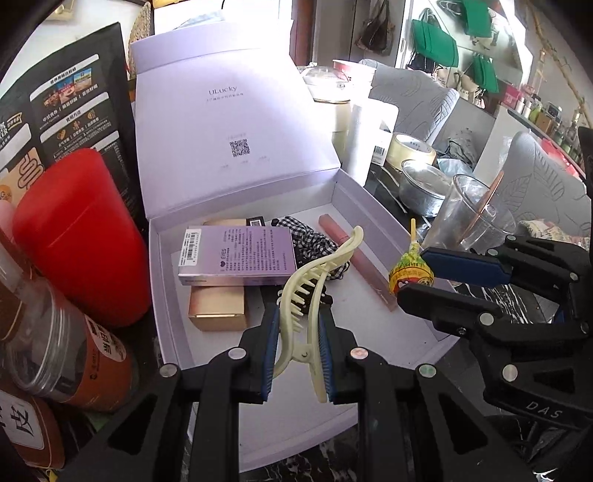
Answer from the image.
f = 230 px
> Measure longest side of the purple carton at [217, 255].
about 9.0 cm
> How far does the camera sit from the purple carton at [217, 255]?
about 16.5 cm
